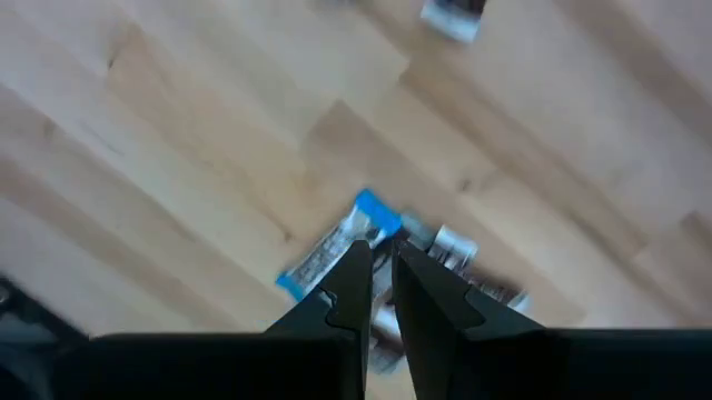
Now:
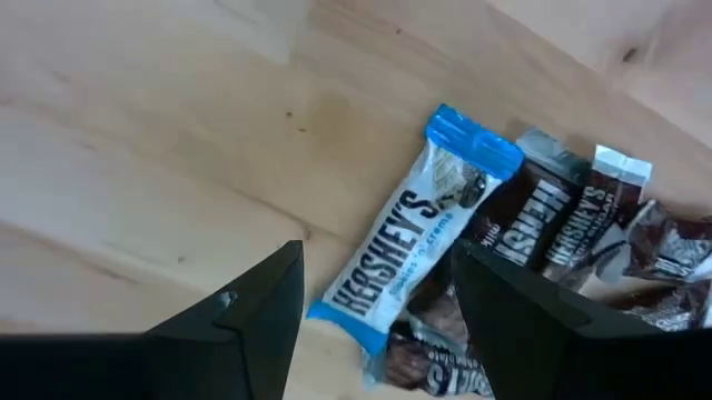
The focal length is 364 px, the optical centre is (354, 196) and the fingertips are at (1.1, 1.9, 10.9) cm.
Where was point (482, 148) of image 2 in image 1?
[380, 214]
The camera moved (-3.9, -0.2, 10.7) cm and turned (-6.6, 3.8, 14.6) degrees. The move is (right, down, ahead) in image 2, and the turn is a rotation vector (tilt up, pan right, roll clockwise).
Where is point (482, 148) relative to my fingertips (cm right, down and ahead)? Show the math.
Same point in image 1: (380, 214)
Lens distortion: small
Without the rotation = (380, 214) rotated by (6.6, -3.8, -14.6) degrees = (354, 168)
Disparity in x = 354 - 482 = -128 px
Pixels from centre = 354 - 354 = 0 px
Depth = (focal length * move right - pixels from centre * move ahead) / disparity = (364 * (-3.9) - 0 * 10.7) / (-128) = (-1419.6 - 0) / (-128) = -1419.6 / (-128) = 11.1 cm
Right of the camera = (x - centre x) * depth / focal length = (482 - 354) * 11.1 / 364 = 3.9 cm
Down from the camera = (y - centre y) * depth / focal length = (148 - 196) * 11.1 / 364 = -1.5 cm
Offset = (right, down, depth) - fingertips = (3.9, -1.5, 11.1) - (1.1, 1.9, 10.9) = (2.8, -3.4, 0.2) cm
Would the fingertips close on that exact spot? no
